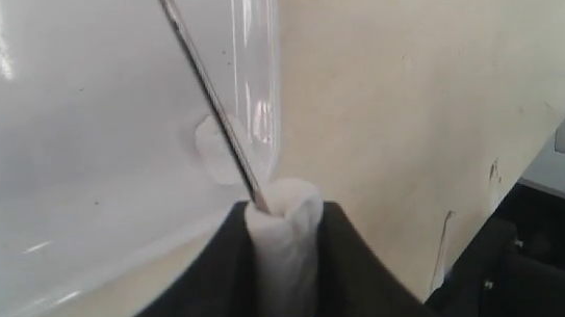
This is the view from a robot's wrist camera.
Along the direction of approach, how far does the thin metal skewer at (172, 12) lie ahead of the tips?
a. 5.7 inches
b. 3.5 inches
b
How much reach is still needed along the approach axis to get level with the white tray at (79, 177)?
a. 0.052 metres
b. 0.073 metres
a
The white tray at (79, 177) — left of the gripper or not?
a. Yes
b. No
a
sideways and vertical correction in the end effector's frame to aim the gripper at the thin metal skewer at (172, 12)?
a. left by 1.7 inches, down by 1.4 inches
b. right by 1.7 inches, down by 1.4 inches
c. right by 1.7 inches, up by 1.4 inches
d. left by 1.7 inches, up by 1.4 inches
d
